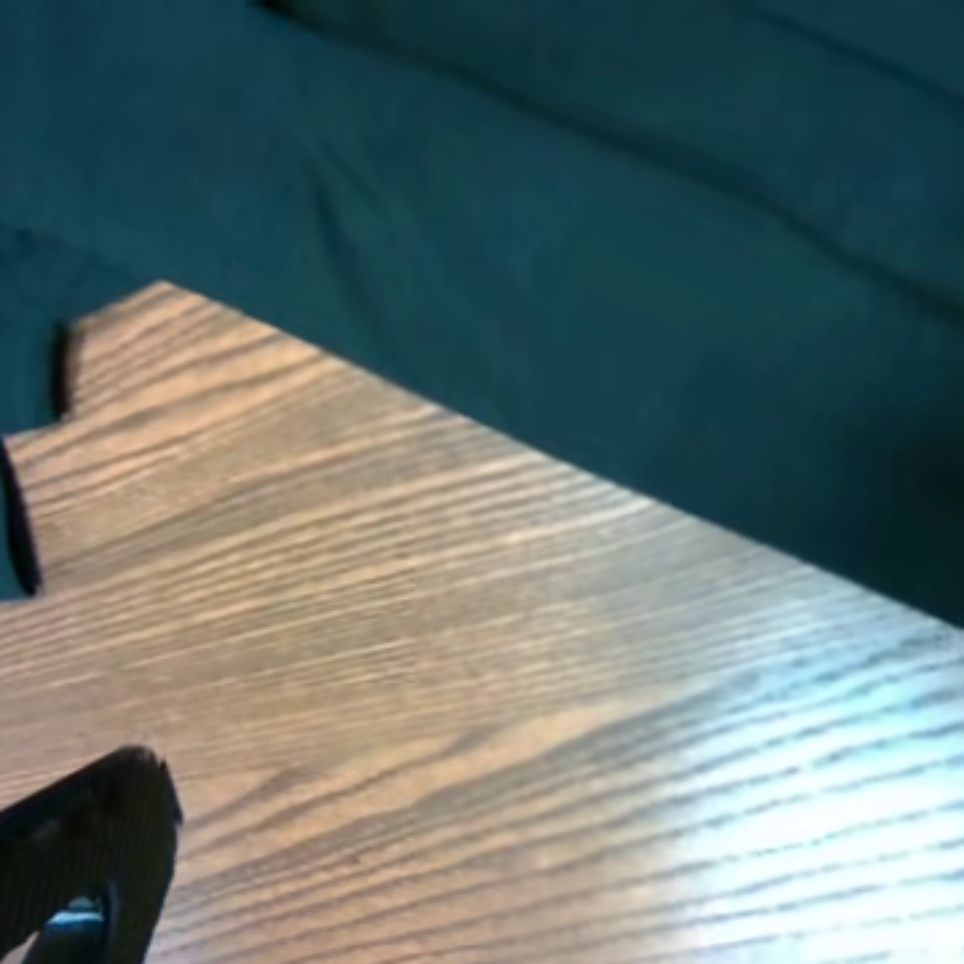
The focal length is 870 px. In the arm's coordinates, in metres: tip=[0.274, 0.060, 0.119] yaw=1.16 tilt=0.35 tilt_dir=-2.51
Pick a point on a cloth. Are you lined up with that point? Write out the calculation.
Cloth: at (941, 279)
Going straight down, the gripper lands at: (740, 498)
Error right in the image ~ 0.041 m
Error up in the image ~ 0.054 m
Image right, in the arm's axes = (cos(yaw), sin(yaw)) = (cos(1.16), sin(1.16)) = (0.399, 0.917)
Image up, in the arm's axes = (-sin(yaw), cos(yaw)) = (-0.917, 0.399)
Move = error right * image right + error up * image up = 0.041 * (0.399, 0.917) + 0.054 * (-0.917, 0.399) = (-0.033, 0.059) m
Goal = tip + move = (0.274, 0.060) + (-0.033, 0.059) = (0.241, 0.119) m
Distance to move = sqrt((-0.033)**2 + 0.059**2) = 0.068 m
Lined up (within 0.02 m)? 0.068 >= 0.02, so no
